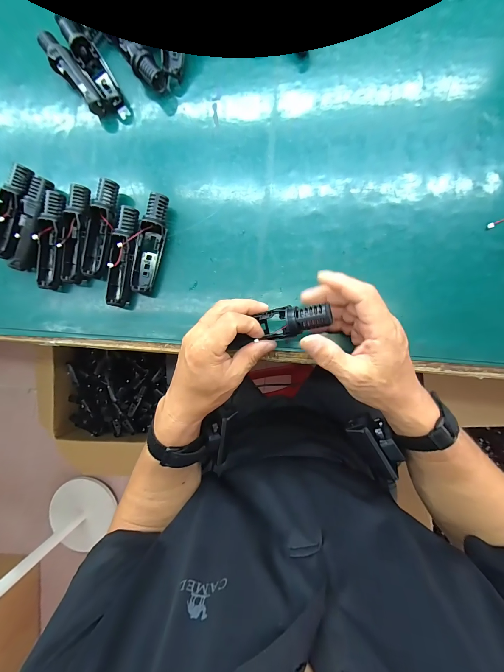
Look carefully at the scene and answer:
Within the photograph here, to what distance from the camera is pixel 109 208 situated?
0.347m

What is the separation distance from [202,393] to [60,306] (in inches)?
10.18

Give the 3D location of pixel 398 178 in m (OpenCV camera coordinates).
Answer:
(0.174, -0.187, 0.330)

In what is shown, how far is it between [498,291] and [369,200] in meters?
0.178

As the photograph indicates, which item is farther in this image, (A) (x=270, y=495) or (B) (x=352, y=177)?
(B) (x=352, y=177)

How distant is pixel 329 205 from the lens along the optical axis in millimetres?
338

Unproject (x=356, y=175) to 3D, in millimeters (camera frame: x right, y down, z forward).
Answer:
(126, -195, 335)

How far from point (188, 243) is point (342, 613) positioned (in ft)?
1.228

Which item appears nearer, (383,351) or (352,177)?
(383,351)

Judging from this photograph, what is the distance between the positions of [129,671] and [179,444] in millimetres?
152

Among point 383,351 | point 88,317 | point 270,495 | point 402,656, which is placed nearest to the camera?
point 402,656

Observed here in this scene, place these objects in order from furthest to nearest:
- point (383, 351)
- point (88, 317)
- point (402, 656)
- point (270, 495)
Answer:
point (88, 317)
point (270, 495)
point (383, 351)
point (402, 656)

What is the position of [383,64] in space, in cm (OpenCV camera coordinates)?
(16.0, -32.9, 33.6)

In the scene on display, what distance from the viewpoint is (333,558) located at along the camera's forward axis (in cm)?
21.6

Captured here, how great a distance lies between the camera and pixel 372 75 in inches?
13.25

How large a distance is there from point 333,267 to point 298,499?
0.841 feet

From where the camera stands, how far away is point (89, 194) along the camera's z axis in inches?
13.97

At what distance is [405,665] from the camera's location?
153 millimetres

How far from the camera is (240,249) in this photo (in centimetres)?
35.1

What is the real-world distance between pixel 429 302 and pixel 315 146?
0.770 feet

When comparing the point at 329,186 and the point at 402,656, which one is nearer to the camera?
the point at 402,656

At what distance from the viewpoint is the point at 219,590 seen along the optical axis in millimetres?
199

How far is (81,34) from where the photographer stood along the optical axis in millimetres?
361
